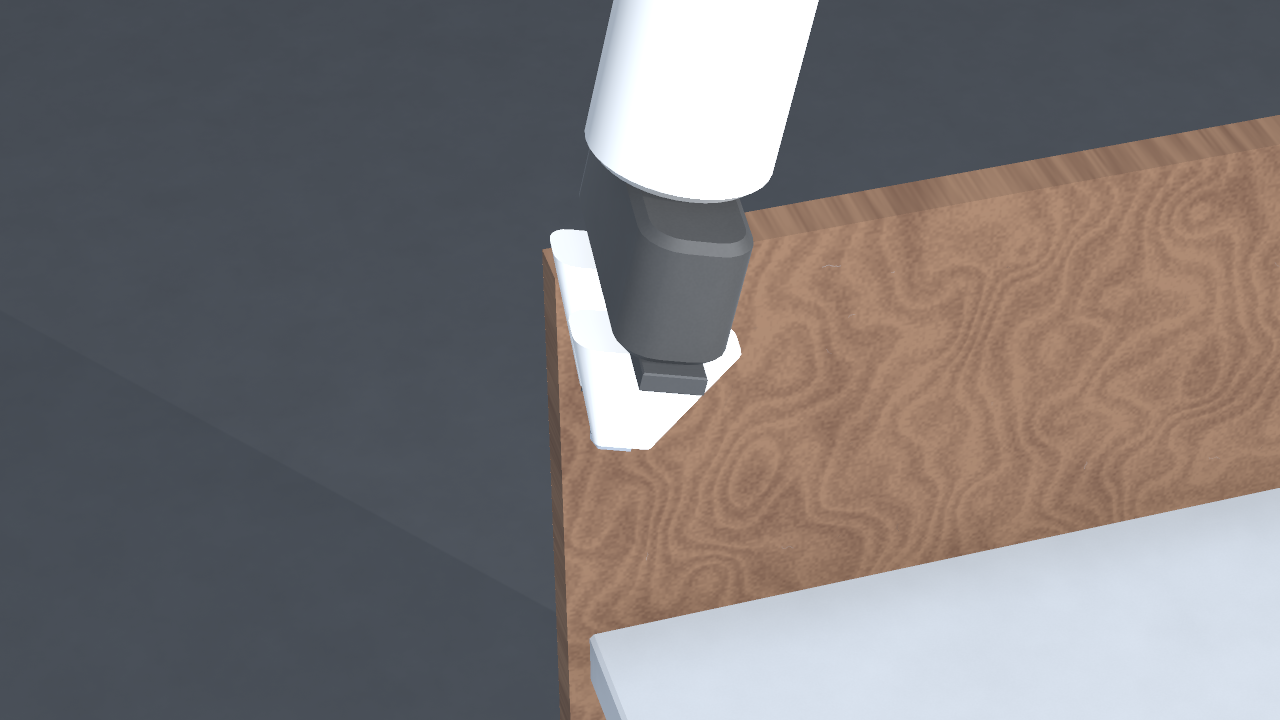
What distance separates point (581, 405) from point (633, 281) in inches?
15.69

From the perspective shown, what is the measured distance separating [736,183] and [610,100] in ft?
0.13

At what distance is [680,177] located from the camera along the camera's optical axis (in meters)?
0.75

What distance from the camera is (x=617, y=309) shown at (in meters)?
0.76

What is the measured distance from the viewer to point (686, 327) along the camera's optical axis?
753 millimetres

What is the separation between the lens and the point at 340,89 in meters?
2.95

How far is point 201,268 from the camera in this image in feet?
8.89

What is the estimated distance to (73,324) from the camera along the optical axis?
8.677ft

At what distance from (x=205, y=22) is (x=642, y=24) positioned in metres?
2.38

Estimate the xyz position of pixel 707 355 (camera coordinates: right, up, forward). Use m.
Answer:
(0.018, 0.001, 0.760)

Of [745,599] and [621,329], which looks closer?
[621,329]

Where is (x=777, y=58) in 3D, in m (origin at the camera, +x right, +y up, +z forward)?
(0.036, 0.080, 0.736)

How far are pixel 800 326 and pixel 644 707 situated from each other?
0.594ft

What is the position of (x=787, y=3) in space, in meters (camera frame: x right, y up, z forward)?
(0.039, 0.093, 0.726)

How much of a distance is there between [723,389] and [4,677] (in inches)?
50.33

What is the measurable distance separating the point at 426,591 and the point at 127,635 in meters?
0.25

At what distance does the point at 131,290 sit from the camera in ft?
8.81

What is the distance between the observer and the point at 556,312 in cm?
111.2

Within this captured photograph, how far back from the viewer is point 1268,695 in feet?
3.94

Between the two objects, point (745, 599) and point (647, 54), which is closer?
point (647, 54)
